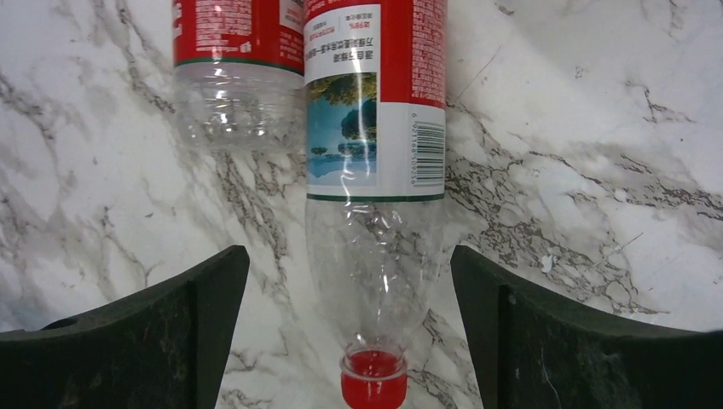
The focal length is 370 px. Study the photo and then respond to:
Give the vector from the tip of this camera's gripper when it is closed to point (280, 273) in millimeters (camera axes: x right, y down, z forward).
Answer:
(-44, 22, 74)

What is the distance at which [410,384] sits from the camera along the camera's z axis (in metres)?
0.211

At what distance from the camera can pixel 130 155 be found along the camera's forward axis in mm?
241

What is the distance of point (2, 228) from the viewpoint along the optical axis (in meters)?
0.276

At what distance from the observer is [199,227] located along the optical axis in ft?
0.768

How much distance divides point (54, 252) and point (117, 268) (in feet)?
0.188

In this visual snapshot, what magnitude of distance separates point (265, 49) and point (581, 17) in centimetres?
14.7

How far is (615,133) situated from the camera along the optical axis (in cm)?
17.4

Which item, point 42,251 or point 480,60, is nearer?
point 480,60

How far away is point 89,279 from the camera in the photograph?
26.1 cm

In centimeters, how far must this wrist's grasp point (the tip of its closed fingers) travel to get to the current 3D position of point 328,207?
2.0

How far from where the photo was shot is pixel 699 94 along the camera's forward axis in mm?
164

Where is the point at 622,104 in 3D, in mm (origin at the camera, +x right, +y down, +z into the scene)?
(122, -48, 172)

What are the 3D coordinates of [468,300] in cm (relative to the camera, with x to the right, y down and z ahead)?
(3.6, 3.2, 12.6)

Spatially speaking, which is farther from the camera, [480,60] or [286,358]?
[286,358]

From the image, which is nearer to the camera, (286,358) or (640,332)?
(640,332)

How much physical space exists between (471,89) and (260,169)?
12.6cm

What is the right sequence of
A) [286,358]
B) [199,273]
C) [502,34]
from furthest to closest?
[286,358], [502,34], [199,273]

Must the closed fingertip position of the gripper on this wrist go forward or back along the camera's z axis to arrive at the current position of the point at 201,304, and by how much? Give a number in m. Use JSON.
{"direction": "back", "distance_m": 0.042}

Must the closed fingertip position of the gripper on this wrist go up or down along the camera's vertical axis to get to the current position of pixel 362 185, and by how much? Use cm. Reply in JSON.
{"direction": "up", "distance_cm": 2.7}

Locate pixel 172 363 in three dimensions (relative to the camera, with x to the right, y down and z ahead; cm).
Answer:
(-4.8, 3.9, 9.1)

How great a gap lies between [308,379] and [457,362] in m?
0.091

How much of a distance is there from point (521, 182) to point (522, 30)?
7.4cm

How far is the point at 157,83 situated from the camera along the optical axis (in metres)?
0.231

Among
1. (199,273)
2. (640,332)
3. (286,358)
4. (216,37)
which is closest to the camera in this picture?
(640,332)

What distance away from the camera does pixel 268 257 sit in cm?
22.4

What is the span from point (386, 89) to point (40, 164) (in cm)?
27.1
